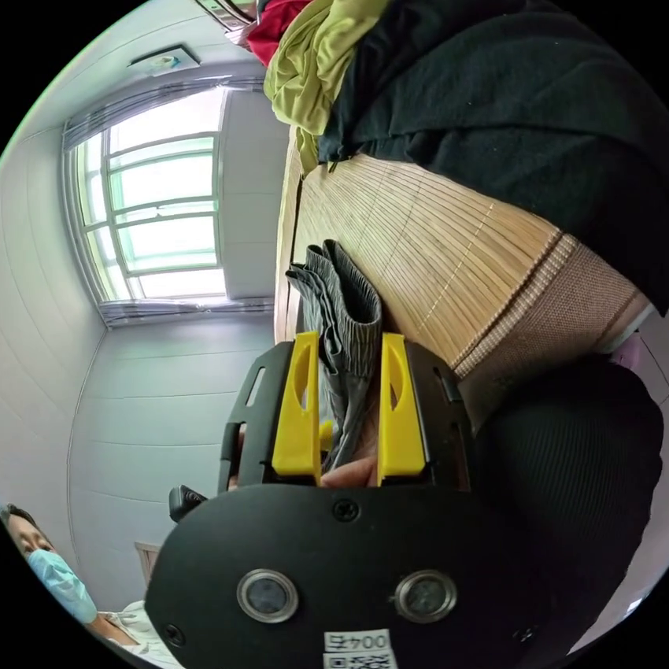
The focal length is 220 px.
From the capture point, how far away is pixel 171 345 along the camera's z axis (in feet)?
8.404

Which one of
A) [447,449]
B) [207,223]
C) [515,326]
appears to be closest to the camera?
[447,449]

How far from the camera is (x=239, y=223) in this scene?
2.216 metres

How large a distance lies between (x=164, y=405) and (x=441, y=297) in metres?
2.918

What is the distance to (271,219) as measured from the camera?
2.250 m

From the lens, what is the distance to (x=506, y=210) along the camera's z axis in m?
0.077

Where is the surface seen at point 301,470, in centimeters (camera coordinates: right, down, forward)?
(-1.1, 4.1, 5.9)

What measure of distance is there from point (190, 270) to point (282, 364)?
3.261 metres

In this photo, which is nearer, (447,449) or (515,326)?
(447,449)

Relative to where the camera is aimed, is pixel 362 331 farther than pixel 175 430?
No

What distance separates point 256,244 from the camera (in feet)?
7.965

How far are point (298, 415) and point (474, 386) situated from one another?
11.4cm

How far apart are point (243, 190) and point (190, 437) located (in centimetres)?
263.4

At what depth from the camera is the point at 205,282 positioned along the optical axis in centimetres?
282.1

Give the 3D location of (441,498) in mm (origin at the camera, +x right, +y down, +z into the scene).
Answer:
(26, 42, 42)

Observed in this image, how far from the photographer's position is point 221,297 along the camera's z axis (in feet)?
9.735

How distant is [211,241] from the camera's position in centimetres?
240.3

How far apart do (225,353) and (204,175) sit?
2.106 metres

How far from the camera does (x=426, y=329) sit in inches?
5.64

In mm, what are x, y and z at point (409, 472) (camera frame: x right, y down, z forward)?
(22, 42, 56)

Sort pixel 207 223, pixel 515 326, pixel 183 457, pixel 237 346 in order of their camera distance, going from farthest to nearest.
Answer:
pixel 237 346 → pixel 207 223 → pixel 183 457 → pixel 515 326

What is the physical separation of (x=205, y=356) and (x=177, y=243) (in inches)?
58.65

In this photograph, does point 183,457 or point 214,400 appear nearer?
point 183,457
